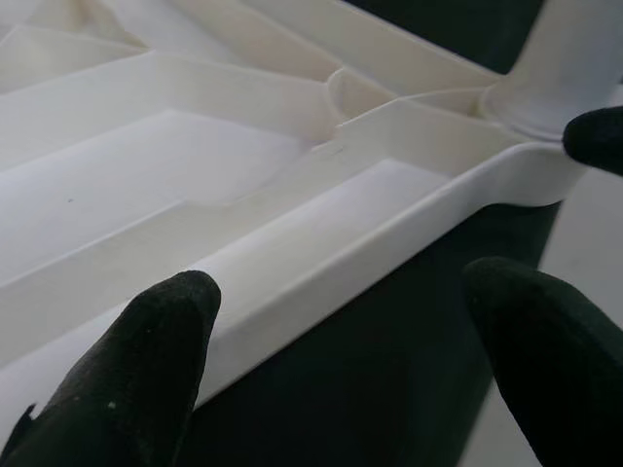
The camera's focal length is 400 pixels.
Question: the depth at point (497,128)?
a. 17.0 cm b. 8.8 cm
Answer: a

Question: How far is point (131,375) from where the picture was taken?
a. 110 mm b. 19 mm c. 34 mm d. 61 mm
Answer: d

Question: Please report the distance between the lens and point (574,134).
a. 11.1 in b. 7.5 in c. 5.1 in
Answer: c

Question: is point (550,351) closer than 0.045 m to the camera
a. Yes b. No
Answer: b

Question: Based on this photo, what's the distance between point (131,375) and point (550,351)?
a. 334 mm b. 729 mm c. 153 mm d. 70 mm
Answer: d

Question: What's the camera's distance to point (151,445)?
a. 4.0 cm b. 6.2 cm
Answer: b

